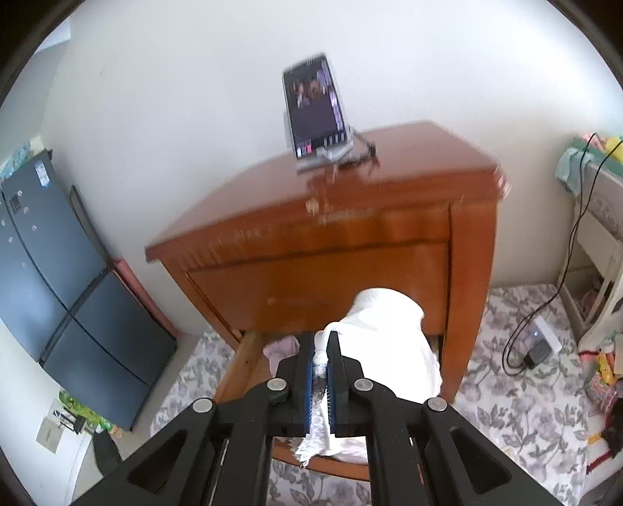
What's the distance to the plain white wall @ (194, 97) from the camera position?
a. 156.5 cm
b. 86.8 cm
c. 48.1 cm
c
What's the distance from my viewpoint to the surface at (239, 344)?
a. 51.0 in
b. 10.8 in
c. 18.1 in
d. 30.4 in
c
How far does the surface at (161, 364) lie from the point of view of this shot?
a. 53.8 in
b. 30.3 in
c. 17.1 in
a
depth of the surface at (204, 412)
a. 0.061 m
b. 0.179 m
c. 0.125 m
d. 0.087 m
a
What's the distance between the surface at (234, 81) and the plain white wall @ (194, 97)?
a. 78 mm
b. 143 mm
b
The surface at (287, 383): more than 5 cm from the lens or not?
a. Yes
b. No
a
